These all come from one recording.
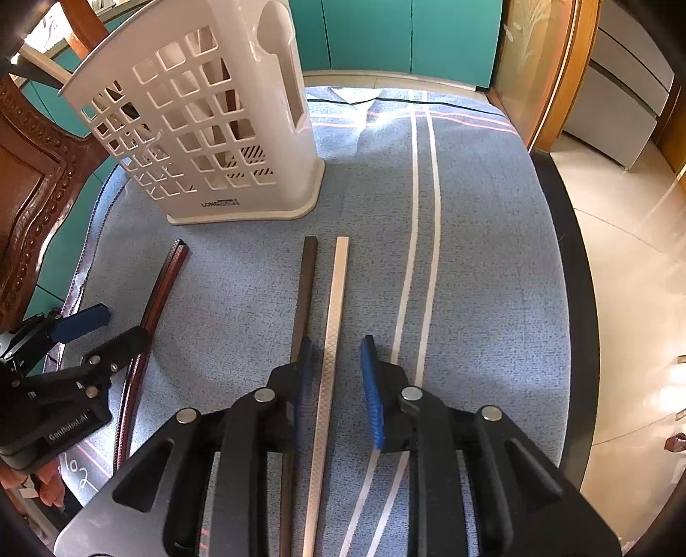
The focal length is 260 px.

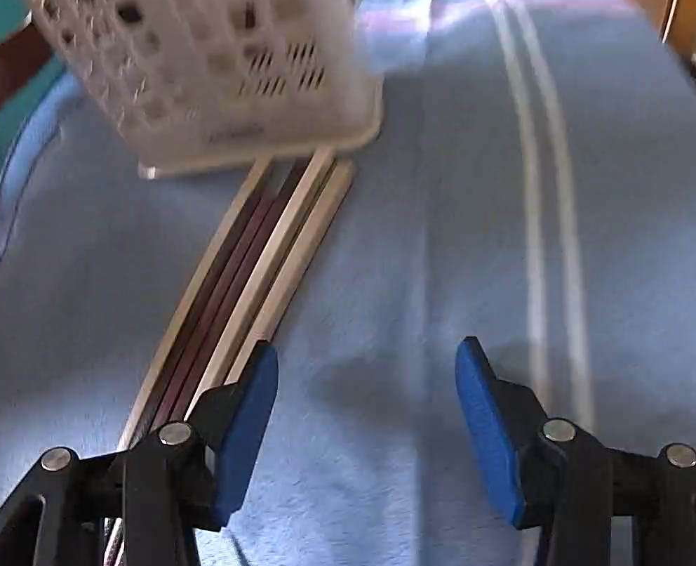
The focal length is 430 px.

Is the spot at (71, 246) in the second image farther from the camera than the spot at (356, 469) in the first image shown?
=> yes
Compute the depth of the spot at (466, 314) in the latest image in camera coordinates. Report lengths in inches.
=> roughly 5.4 inches
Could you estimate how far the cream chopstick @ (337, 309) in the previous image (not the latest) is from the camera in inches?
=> roughly 5.3 inches
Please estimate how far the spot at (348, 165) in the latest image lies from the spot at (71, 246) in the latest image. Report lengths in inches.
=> roughly 5.9 inches
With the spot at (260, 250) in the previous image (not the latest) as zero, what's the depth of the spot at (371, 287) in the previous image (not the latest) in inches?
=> roughly -0.9 inches
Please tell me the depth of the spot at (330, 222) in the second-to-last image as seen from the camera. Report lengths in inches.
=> roughly 6.4 inches
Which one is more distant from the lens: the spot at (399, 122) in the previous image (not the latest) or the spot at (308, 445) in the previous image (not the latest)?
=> the spot at (399, 122) in the previous image (not the latest)
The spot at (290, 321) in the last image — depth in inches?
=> roughly 5.9 inches
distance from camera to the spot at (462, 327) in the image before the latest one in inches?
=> roughly 4.8 inches
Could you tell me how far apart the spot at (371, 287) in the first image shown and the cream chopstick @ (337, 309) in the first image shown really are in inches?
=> roughly 0.9 inches
